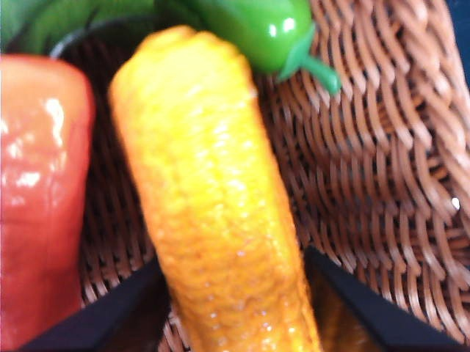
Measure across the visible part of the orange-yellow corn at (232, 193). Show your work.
True span ≈ 4.2 cm
Edge pixels: (145, 219), (281, 179)
Span in the image = √((281 − 145)² + (219 − 179)²) = 142 px
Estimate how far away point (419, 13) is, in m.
0.094
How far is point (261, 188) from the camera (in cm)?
9.2
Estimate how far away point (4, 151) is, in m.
0.093
